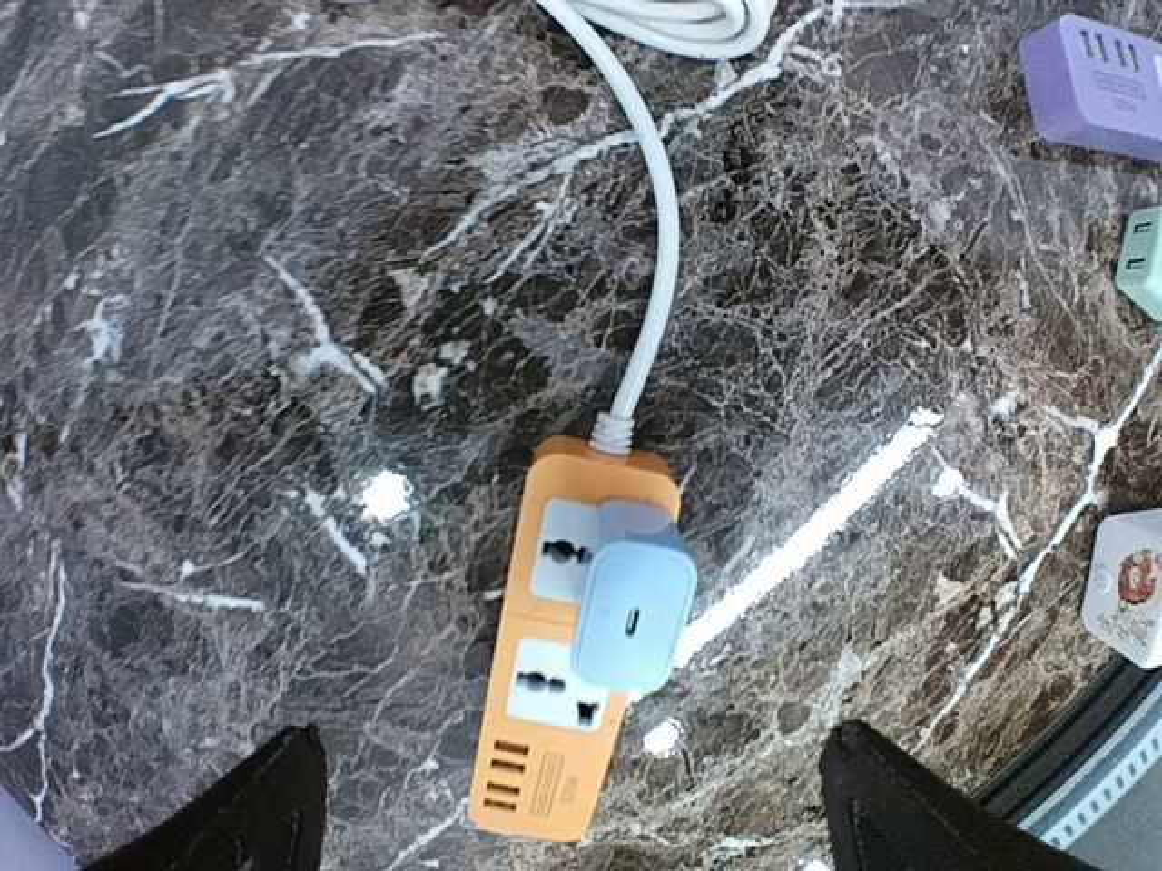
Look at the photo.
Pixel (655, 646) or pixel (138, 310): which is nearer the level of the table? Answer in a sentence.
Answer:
Pixel (138, 310) is lower.
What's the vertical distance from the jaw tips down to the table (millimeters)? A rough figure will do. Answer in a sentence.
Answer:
I'd estimate 134 mm.
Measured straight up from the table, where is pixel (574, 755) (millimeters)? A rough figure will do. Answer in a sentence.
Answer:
Its height is 31 mm.
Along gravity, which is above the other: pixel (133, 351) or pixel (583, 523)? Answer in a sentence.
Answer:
Pixel (583, 523) is higher.
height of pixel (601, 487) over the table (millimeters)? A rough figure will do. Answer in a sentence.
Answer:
It's 31 mm up.
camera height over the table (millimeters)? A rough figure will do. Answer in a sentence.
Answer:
The camera is at 216 mm.
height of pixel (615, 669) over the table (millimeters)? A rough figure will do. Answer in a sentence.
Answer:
Its height is 73 mm.
